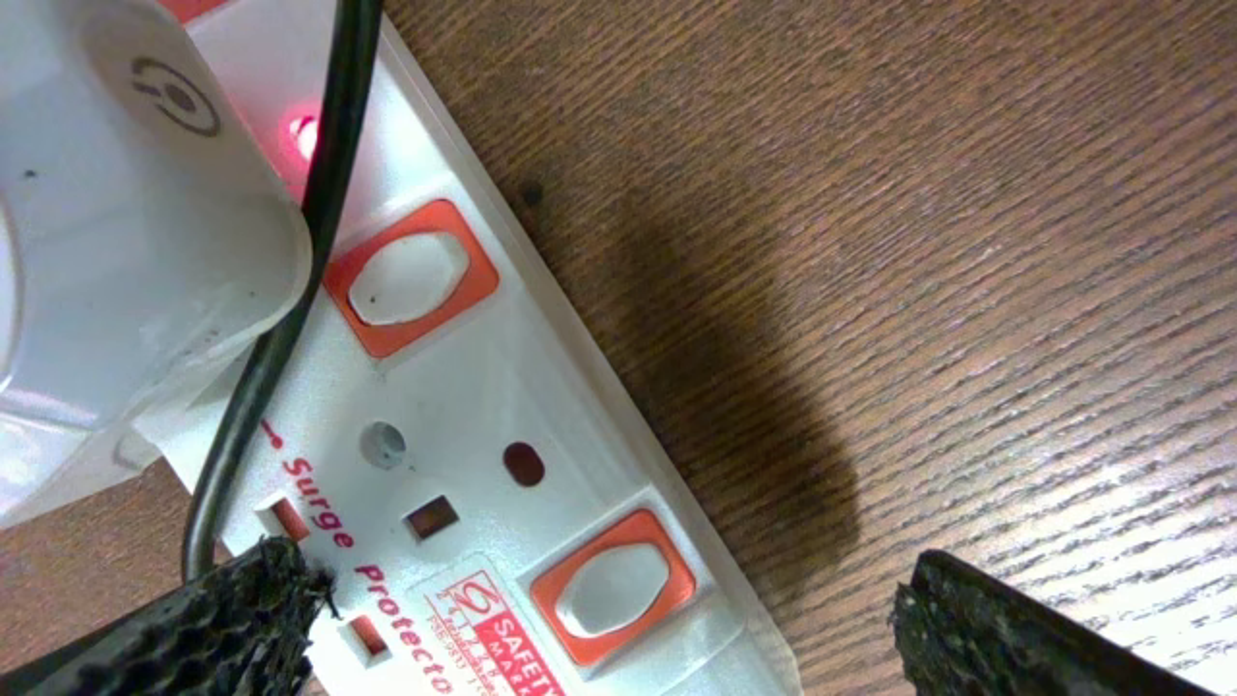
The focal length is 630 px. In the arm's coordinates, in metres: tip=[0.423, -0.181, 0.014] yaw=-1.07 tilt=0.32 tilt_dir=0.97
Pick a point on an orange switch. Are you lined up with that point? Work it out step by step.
Orange switch: at (609, 579)
Spot straight below the gripper: (611, 576)
Error right in the image: about 0.000 m
Error up in the image: about 0.001 m
Image right, in the arm's axes = (cos(yaw), sin(yaw)) = (cos(-1.07), sin(-1.07)) = (0.480, -0.877)
Image up, in the arm's axes = (-sin(yaw), cos(yaw)) = (0.877, 0.480)
Move = error right * image right + error up * image up = 0.000 * (0.480, -0.877) + 0.001 * (0.877, 0.480) = (0.001, 0.000) m
New position = tip + move = (0.423, -0.181) + (0.001, 0.000) = (0.424, -0.181) m
Length of the move = sqrt(0.001^2 + 0.000^2) = 0.001 m
Lined up (within 0.02 m)? 0.001 < 0.02, so yes
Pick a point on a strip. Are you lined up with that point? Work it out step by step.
Strip: at (484, 445)
Spot straight below the gripper: (611, 576)
Error right in the image: about -0.018 m
Error up in the image: about 0.020 m
Image right, in the arm's axes = (cos(yaw), sin(yaw)) = (cos(-1.07), sin(-1.07)) = (0.480, -0.877)
Image up, in the arm's axes = (-sin(yaw), cos(yaw)) = (0.877, 0.480)
Move = error right * image right + error up * image up = -0.018 * (0.480, -0.877) + 0.020 * (0.877, 0.480) = (0.009, 0.025) m
New position = tip + move = (0.423, -0.181) + (0.009, 0.025) = (0.432, -0.156) m
Length of the move = sqrt(0.009^2 + 0.025^2) = 0.027 m
Lined up (within 0.02 m)? 0.027 >= 0.02, so no
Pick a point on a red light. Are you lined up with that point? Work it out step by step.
Red light: at (300, 134)
Spot straight below the gripper: (611, 576)
Error right in the image: about -0.044 m
Error up in the image: about 0.065 m
Image right, in the arm's axes = (cos(yaw), sin(yaw)) = (cos(-1.07), sin(-1.07)) = (0.480, -0.877)
Image up, in the arm's axes = (-sin(yaw), cos(yaw)) = (0.877, 0.480)
Move = error right * image right + error up * image up = -0.044 * (0.480, -0.877) + 0.065 * (0.877, 0.480) = (0.036, 0.070) m
New position = tip + move = (0.423, -0.181) + (0.036, 0.070) = (0.459, -0.111) m
Length of the move = sqrt(0.036^2 + 0.070^2) = 0.079 m
Lined up (within 0.02 m)? 0.079 >= 0.02, so no
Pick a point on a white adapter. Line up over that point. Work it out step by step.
White adapter: at (116, 194)
Spot straight below the gripper: (611, 576)
Error right in the image: about -0.041 m
Error up in the image: about 0.053 m
Image right, in the arm's axes = (cos(yaw), sin(yaw)) = (cos(-1.07), sin(-1.07)) = (0.480, -0.877)
Image up, in the arm's axes = (-sin(yaw), cos(yaw)) = (0.877, 0.480)
Move = error right * image right + error up * image up = -0.041 * (0.480, -0.877) + 0.053 * (0.877, 0.480) = (0.027, 0.061) m
New position = tip + move = (0.423, -0.181) + (0.027, 0.061) = (0.450, -0.120) m
Length of the move = sqrt(0.027^2 + 0.061^2) = 0.067 m
Lined up before moving (within 0.02 m)? 0.067 >= 0.02, so no
